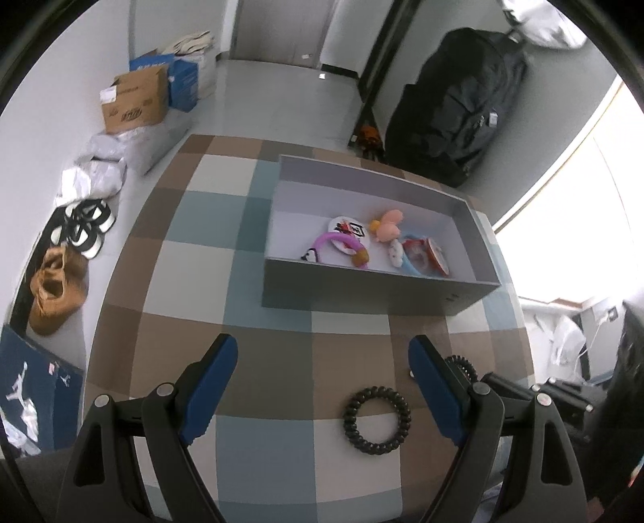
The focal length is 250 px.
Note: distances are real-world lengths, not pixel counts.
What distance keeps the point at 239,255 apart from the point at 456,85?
47.9 cm

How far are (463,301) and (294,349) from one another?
14.1 centimetres

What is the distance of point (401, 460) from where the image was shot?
0.139 metres

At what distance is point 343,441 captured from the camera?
0.461 feet

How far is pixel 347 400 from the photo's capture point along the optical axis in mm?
157

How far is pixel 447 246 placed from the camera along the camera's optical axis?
0.236 m

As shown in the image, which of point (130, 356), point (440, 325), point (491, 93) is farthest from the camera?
point (491, 93)

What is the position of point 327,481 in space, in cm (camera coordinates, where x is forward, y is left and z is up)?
(12.2, -0.4, -13.8)

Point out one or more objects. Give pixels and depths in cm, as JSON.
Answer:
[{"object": "black backpack", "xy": [455, 105], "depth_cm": 33.8}, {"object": "pink toy", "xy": [388, 225], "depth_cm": 21.9}, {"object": "purple headband", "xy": [353, 242], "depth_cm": 20.8}, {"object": "grey box", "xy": [362, 292], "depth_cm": 15.7}]

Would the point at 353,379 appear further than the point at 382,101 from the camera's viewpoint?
No

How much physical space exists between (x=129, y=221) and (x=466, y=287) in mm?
879

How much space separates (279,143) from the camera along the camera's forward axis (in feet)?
0.916

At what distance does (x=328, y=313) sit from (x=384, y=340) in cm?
5.0

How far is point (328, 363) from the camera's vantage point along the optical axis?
167 mm

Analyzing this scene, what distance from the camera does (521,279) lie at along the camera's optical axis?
610 mm

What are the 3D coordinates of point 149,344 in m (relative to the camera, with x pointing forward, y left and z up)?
(0.137, 0.119, -0.048)

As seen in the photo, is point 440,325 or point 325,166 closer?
point 325,166

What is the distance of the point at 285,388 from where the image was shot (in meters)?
0.151
